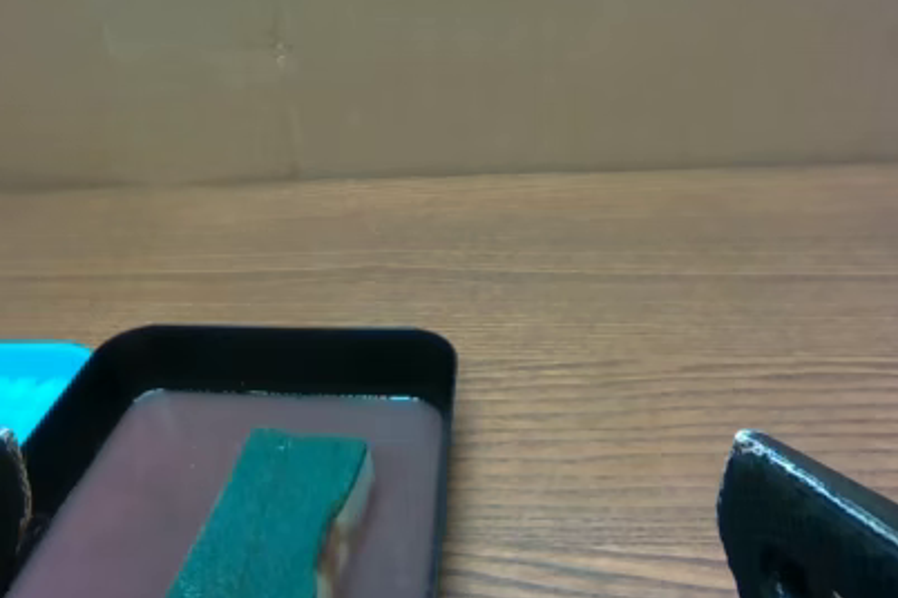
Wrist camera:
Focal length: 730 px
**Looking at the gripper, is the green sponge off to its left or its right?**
left

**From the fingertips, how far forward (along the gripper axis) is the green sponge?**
0.115 m

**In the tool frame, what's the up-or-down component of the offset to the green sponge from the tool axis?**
0.156 m down

